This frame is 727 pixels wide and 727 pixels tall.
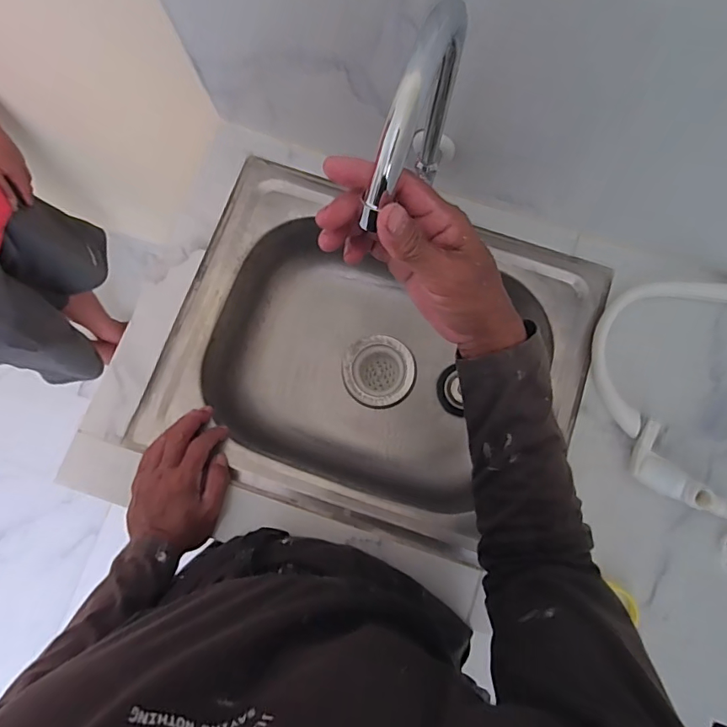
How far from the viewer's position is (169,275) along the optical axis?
0.609 meters

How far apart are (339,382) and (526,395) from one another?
1.294 ft

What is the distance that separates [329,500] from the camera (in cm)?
56.1

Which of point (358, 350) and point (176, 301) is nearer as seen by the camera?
point (176, 301)

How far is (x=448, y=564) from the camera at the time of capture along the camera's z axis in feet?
1.783

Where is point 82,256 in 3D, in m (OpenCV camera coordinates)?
(-0.640, -0.247, 1.114)

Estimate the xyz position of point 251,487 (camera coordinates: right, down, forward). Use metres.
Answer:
(-0.134, 0.149, 0.580)

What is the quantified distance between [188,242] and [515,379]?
18.42 inches

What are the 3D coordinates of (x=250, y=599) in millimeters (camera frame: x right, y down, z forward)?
(-79, 167, 342)

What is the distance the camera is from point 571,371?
22.60 inches

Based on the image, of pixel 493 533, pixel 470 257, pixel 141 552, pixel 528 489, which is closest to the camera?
pixel 470 257

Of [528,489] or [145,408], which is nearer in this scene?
[528,489]

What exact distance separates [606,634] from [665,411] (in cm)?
33.7

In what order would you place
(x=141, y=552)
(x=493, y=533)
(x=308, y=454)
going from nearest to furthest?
(x=493, y=533), (x=141, y=552), (x=308, y=454)

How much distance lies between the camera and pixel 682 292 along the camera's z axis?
0.560 metres

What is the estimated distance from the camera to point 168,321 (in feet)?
1.980

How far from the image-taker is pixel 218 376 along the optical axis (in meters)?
0.689

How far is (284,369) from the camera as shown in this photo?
71.6 cm

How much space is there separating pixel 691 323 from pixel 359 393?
0.452 metres

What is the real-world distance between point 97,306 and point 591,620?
1427 millimetres

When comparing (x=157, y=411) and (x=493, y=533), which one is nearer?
(x=493, y=533)

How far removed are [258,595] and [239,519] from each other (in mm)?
214

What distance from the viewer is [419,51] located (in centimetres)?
25.6
